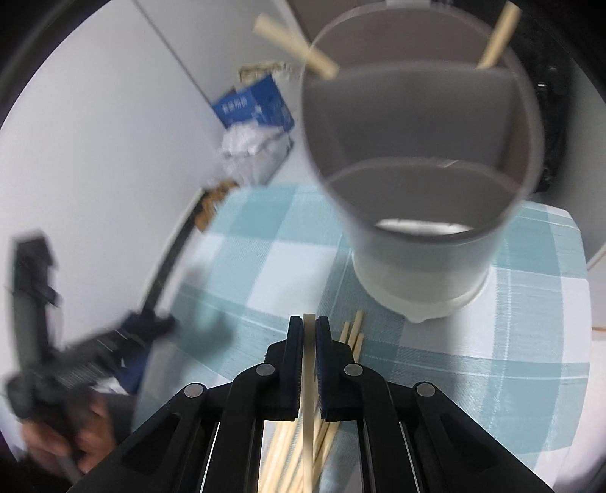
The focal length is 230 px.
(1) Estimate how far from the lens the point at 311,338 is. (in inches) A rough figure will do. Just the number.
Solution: 5
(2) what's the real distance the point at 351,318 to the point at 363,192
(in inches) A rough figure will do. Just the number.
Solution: 4
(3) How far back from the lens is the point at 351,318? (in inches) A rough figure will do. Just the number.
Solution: 7
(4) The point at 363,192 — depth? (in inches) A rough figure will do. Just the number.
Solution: 4
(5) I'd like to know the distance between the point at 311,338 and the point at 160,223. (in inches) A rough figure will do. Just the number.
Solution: 42
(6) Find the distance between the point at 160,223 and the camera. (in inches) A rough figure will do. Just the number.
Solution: 35
